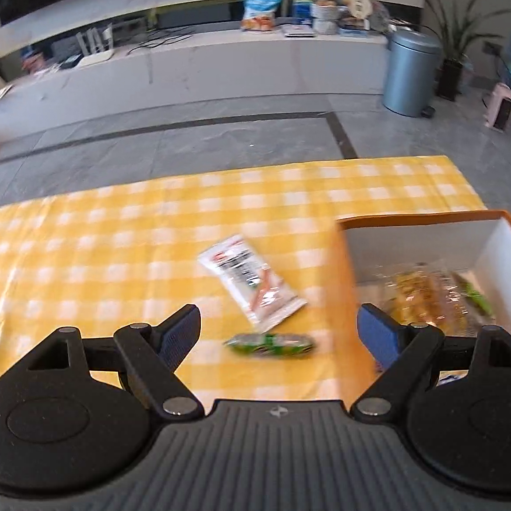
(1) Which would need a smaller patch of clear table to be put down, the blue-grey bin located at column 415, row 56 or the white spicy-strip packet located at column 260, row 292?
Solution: the white spicy-strip packet
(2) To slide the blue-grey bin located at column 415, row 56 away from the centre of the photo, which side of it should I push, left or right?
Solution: left
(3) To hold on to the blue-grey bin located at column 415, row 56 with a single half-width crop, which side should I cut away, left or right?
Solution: left
